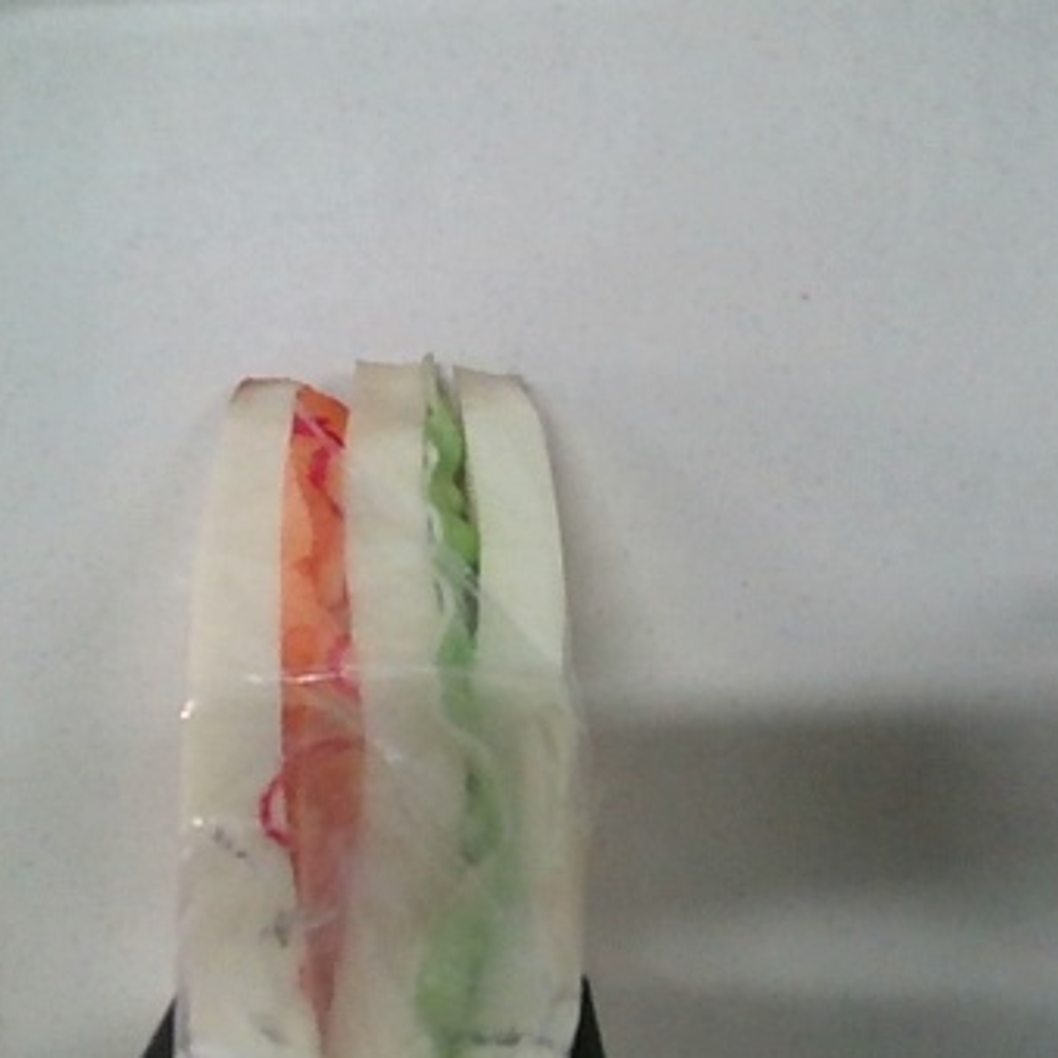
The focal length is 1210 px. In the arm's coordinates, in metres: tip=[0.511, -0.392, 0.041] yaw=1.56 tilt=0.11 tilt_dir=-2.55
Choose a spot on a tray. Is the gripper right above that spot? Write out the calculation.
Tray: at (947, 244)
Spot straight below the gripper: (372, 979)
Offset right in the picture ≈ 0.084 m
Offset up in the picture ≈ 0.102 m
Picture right, in the arm's axes = (cos(yaw), sin(yaw)) = (cos(1.56), sin(1.56)) = (0.011, 1.000)
Picture up, in the arm's axes = (-sin(yaw), cos(yaw)) = (-1.000, 0.011)
Move = offset right · picture right + offset up · picture up = 0.084 · (0.011, 1.000) + 0.102 · (-1.000, 0.011) = (-0.101, 0.085) m
Goal = tip + move = (0.511, -0.392) + (-0.101, 0.085) = (0.410, -0.307) m
Length of the move = √((-0.101)² + 0.085²) = 0.132 m
Lined up (within 0.02 m)? 0.132 ≥ 0.02, so no
